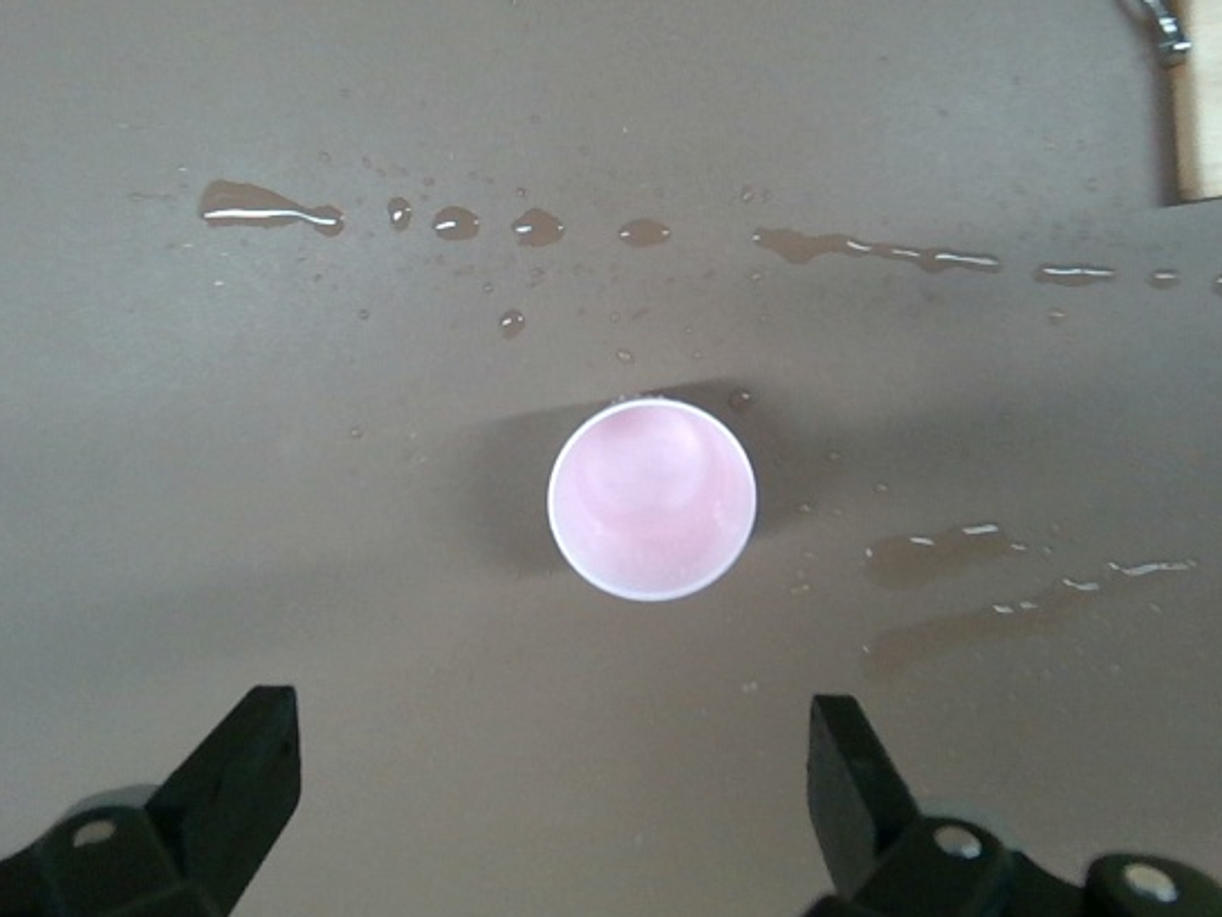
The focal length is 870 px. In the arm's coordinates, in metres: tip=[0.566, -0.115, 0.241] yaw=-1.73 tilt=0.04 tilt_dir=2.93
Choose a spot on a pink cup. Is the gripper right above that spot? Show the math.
Pink cup: at (651, 487)
Going straight down, the gripper lands at: (589, 483)
Error right in the image ~ 0.029 m
Error up in the image ~ -0.002 m
Image right, in the arm's axes = (cos(yaw), sin(yaw)) = (cos(-1.73), sin(-1.73)) = (-0.159, -0.987)
Image up, in the arm's axes = (-sin(yaw), cos(yaw)) = (0.987, -0.159)
Move = error right * image right + error up * image up = 0.029 * (-0.159, -0.987) + (-0.002) * (0.987, -0.159) = (-0.007, -0.028) m
Goal = tip + move = (0.566, -0.115) + (-0.007, -0.028) = (0.559, -0.143) m
Length of the move = sqrt((-0.007)**2 + (-0.028)**2) = 0.029 m
Lined up (within 0.02 m)? 0.029 >= 0.02, so no
